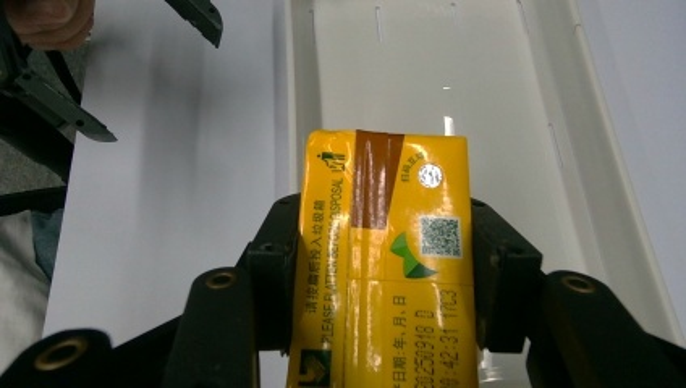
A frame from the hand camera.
Could you check which is nearer to the camera, the point at (269, 335) or the point at (109, 71)? point at (269, 335)
How far from the camera would you say the point at (191, 39) is? Answer in mm. Digits only. 288
camera to the point at (350, 246) distance pls
Answer in mm. Digits only. 80
I want to know how far the point at (649, 46) is from the camera. Answer in mm. Digits only. 274
If I'm looking through this camera, how far away is the point at (135, 272)? Answer in mm. Digits only. 232
how far the point at (269, 335) from the point at (316, 283)
Answer in mm. Digits only. 15
Next, the distance between the point at (350, 246) and the point at (135, 272). Answer in mm. Digits only. 210
